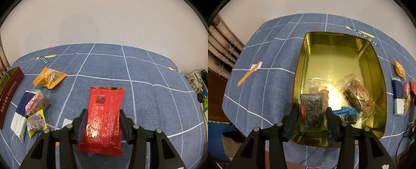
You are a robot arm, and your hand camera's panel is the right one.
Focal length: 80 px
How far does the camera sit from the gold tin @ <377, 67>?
0.14 metres.
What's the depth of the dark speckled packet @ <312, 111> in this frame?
0.11 metres.
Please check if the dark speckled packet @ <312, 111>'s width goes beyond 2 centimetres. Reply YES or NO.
YES.
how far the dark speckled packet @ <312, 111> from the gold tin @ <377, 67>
0.17 metres.
